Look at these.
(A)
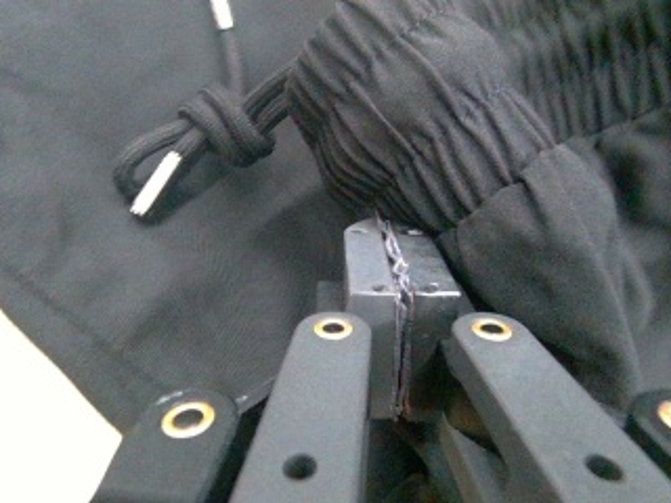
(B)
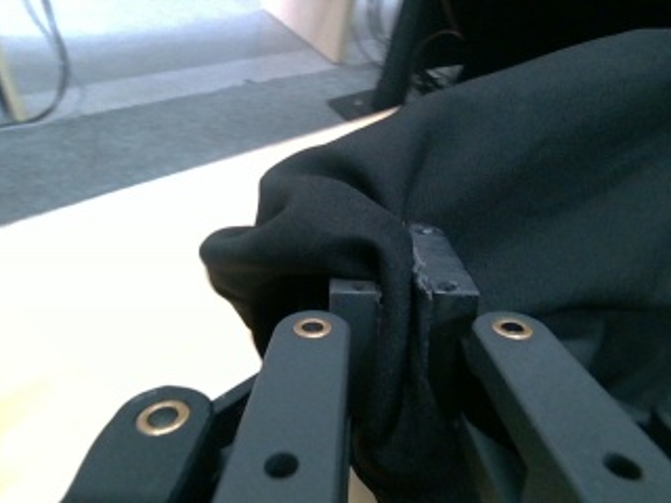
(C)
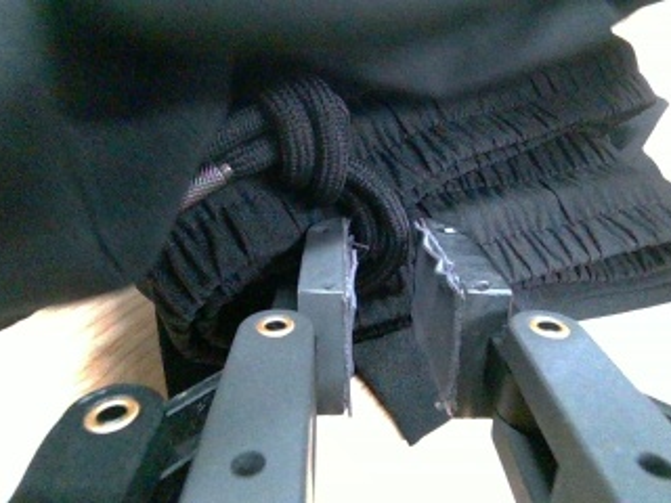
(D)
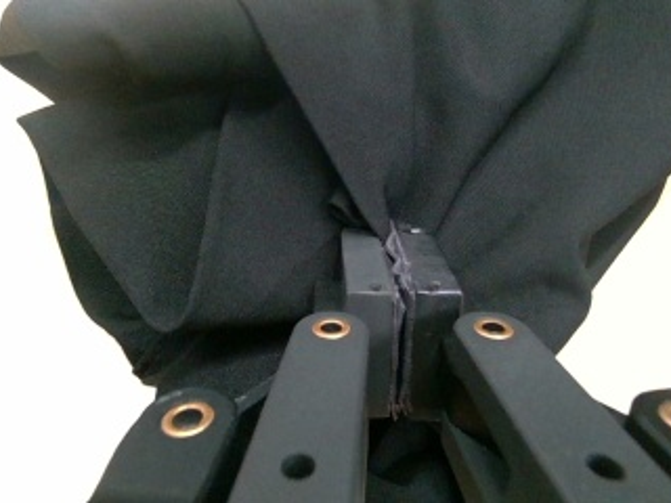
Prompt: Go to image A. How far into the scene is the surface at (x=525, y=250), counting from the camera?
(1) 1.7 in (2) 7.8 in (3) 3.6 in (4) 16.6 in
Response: (3)

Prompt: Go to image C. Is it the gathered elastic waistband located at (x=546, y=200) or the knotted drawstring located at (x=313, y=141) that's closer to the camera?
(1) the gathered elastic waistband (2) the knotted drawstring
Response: (2)

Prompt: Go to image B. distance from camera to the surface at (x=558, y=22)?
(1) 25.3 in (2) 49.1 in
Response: (2)

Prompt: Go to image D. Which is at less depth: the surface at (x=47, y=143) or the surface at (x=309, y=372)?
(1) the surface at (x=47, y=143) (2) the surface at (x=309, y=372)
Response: (2)

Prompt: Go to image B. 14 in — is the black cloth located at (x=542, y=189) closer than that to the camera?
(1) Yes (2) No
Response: (1)

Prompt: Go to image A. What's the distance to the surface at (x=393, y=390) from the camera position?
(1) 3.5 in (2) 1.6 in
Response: (1)

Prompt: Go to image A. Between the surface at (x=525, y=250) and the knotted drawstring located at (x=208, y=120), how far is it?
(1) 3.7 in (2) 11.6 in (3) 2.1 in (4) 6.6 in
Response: (1)

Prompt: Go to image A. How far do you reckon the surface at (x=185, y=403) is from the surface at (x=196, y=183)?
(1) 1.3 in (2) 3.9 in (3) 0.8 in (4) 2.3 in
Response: (2)

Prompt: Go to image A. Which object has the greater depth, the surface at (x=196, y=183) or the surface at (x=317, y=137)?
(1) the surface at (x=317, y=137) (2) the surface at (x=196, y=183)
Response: (2)

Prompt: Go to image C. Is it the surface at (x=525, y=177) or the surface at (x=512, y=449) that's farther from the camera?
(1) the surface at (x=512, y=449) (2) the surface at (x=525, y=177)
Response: (2)

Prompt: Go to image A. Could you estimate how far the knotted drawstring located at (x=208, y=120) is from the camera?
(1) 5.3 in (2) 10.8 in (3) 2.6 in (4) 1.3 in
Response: (1)

